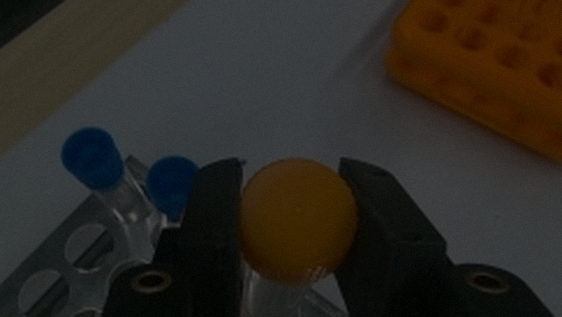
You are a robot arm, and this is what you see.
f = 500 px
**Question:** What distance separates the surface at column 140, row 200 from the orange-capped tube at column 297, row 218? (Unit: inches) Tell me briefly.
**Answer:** About 5.2 inches.

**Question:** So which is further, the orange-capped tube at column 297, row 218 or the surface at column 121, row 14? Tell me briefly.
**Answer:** I'd go with the surface at column 121, row 14.

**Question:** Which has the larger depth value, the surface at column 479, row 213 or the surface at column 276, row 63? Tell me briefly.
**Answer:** The surface at column 276, row 63 is the farther one.

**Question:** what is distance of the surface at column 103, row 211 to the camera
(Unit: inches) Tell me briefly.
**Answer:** Close to 7.7 inches.

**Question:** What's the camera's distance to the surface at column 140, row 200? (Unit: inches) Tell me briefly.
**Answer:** Approximately 7.8 inches.

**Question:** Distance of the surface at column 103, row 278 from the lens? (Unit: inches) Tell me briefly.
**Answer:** 7.1 inches, roughly.

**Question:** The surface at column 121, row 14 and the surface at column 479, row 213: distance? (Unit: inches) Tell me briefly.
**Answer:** It comes to 11.3 inches.

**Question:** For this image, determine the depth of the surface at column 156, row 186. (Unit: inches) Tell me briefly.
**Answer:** 5.7 inches, roughly.

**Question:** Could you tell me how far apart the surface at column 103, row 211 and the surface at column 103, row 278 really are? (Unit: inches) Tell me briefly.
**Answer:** ~1.1 inches

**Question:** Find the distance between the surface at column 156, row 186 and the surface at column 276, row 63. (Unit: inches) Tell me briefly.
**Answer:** Around 7.8 inches, point to point.

